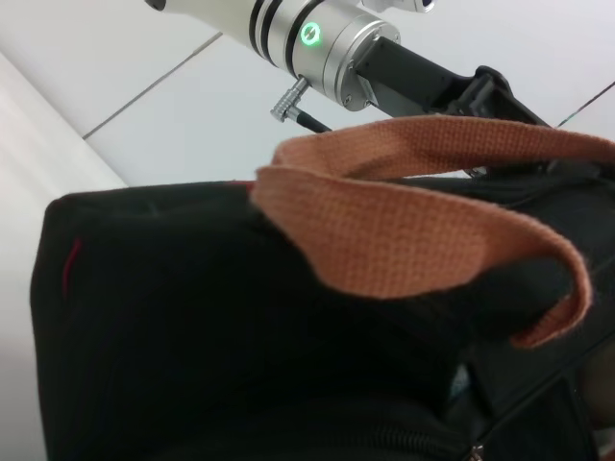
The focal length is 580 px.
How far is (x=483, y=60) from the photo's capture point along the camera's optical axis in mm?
790

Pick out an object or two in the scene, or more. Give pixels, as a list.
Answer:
- bag (193, 327)
- zipper (407, 440)
- orange handle (404, 231)

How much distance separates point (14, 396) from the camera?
0.298m

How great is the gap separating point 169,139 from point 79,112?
4.23 inches

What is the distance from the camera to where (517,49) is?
79.5 centimetres

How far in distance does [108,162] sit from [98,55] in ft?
0.421

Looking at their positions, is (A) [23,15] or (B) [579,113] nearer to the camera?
(A) [23,15]

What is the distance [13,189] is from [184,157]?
0.309 meters

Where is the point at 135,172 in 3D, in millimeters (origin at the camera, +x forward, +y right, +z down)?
(742, -226, -76)

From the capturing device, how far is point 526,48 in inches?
31.40

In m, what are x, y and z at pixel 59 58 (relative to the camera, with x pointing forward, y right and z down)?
(0.672, -0.291, -0.199)

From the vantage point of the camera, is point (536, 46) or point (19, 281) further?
point (536, 46)

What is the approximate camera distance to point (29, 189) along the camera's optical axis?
0.477 meters

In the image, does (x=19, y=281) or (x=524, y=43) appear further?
(x=524, y=43)

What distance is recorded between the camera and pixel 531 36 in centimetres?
79.3

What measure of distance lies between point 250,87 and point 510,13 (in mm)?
358

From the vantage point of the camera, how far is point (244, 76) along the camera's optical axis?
0.725 m

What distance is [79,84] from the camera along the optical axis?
0.688m
